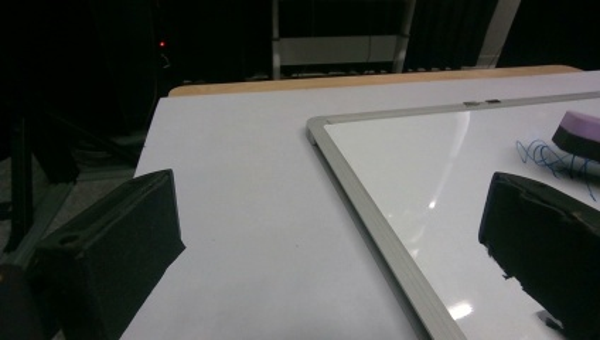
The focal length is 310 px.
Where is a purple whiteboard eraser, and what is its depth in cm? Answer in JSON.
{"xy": [576, 138], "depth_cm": 24.1}
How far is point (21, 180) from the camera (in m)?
1.00
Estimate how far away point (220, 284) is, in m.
0.19
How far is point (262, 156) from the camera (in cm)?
29.9
